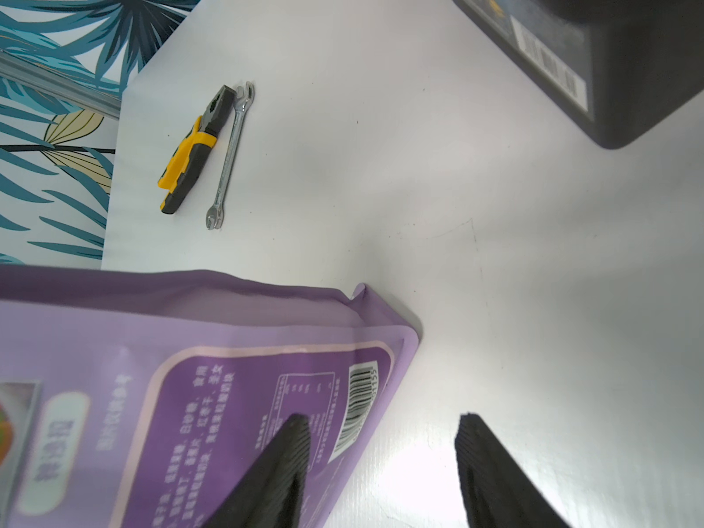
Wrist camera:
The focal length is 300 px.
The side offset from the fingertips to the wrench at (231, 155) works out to one hundred sixty-four millimetres left.
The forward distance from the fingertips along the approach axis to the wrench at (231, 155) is two hundred sixty-seven millimetres.
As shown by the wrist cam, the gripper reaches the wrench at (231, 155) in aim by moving up.
